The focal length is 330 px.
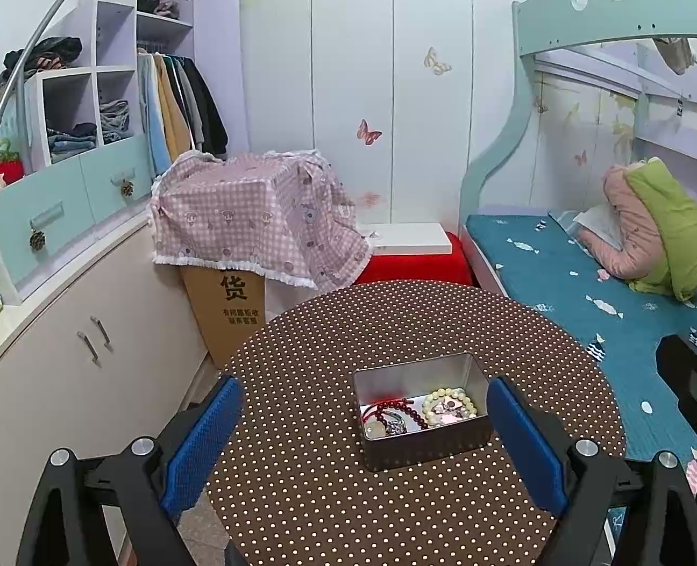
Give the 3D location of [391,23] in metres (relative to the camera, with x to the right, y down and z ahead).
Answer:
(0.188, -1.245, 1.211)

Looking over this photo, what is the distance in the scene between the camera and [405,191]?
5.445 ft

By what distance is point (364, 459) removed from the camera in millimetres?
322

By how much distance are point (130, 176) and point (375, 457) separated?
3.860 ft

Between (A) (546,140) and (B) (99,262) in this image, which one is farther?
(A) (546,140)

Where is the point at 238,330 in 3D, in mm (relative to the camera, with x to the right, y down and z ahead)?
(-448, 192, 1282)

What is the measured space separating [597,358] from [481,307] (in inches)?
21.45

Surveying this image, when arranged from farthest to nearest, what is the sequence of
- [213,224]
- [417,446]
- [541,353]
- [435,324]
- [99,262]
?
[213,224]
[99,262]
[435,324]
[541,353]
[417,446]

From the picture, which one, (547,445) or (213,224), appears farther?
(213,224)

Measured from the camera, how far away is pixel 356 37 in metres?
1.262

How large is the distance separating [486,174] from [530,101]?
1.570 ft

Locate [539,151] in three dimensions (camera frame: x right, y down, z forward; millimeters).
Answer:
(1011, -714, 1455)

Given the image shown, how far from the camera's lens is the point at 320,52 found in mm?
1311

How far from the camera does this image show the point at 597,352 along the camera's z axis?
0.756 metres

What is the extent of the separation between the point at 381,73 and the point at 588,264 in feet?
4.304

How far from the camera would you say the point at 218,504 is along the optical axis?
0.270 metres

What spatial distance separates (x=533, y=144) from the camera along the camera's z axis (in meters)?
1.444

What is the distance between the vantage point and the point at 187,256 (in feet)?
3.603

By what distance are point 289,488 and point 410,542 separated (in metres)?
0.134

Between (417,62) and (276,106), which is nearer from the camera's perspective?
(417,62)

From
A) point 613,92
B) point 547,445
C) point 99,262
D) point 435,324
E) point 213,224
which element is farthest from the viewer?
point 613,92

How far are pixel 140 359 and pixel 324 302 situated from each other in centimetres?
75.4

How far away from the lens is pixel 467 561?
205 mm
